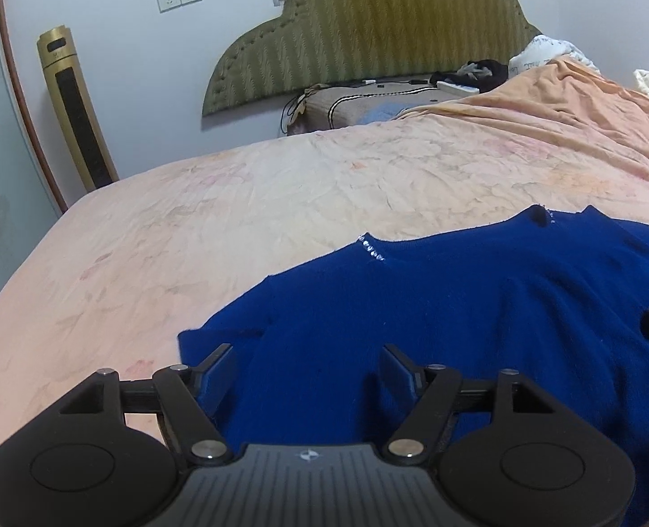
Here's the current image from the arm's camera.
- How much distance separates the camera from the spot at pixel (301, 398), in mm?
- 165 millimeters
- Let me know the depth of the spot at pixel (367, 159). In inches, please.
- 17.9 inches
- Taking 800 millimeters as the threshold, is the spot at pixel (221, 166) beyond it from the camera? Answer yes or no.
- No
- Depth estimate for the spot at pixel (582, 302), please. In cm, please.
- 19.5 centimeters
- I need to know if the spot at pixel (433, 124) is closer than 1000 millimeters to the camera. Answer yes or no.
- Yes
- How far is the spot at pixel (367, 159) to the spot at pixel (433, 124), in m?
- 0.209 meters
